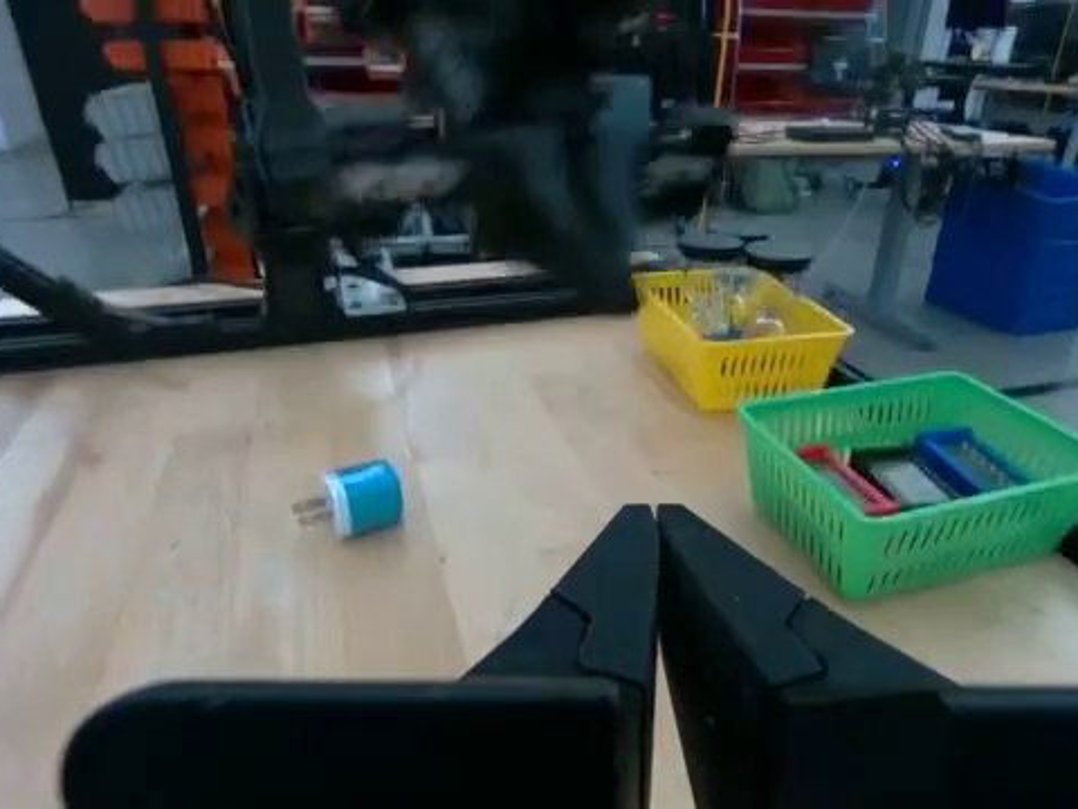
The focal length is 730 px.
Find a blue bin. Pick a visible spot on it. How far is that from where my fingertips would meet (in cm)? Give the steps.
Where the fingertips would meet: pixel (652, 536), depth ≈ 10.9 cm
Blue bin: pixel (1022, 239), depth ≈ 261.6 cm
Ahead = object depth − fingertip depth = 261.6 − 10.9 = 250.7 cm
Right of the fingertips ≈ 158.0 cm
Down from the fingertips ≈ -64.0 cm
Distance = √(ahead² + right² + down²) = √(250.7² + 158.0² + (-64.0)²) = 303.2 cm
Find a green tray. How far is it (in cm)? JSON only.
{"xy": [915, 549], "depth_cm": 31.7}
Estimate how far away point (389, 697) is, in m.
0.04
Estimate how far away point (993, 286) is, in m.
2.77
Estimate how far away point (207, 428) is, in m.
0.47
